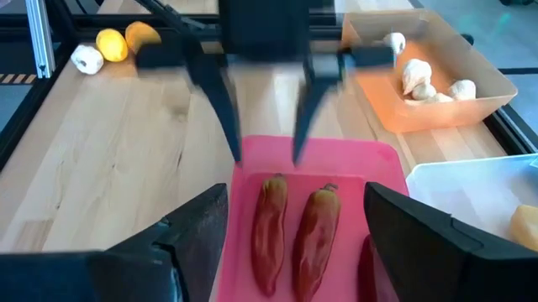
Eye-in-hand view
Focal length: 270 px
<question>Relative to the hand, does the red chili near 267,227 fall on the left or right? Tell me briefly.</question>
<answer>Confirmed: left.</answer>
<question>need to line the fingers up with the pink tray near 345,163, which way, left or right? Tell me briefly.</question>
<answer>It's right for the pink tray near 345,163.</answer>
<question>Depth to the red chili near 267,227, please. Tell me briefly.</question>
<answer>Looks like 29.2 centimetres.</answer>
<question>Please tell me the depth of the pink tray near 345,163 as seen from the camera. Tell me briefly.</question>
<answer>Roughly 34.9 centimetres.</answer>
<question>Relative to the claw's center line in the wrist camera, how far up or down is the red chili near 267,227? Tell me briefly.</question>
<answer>Nudge it 12.5 centimetres down.</answer>
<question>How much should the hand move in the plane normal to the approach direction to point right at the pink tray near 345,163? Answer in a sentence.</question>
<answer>It's 8.7 centimetres right and 8.3 centimetres down in the gripper's frame.</answer>
